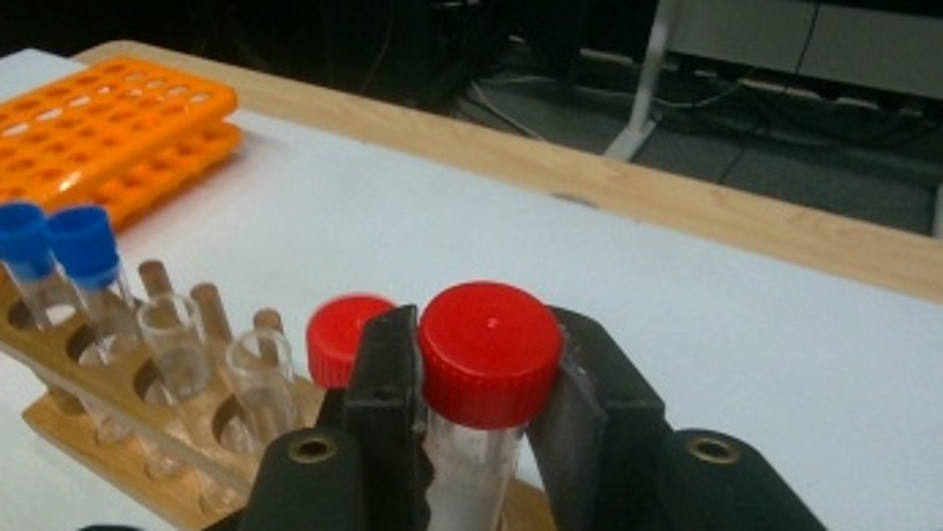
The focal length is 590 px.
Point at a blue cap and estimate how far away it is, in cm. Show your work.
Position in the image: (12, 224)
Endpoints: (8, 205), (24, 280)
Span in pixels = √((24 - 8)² + (280 - 205)²) = 77 px
Physical span ≈ 2.1 cm
Distance = focal length × physical span / span in pixels = 590 × 2.1 / 77 = 16.1 cm
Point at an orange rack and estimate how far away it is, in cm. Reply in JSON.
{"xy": [107, 137], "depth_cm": 34.9}
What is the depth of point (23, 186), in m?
0.313
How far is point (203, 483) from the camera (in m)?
0.222
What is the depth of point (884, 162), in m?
1.540
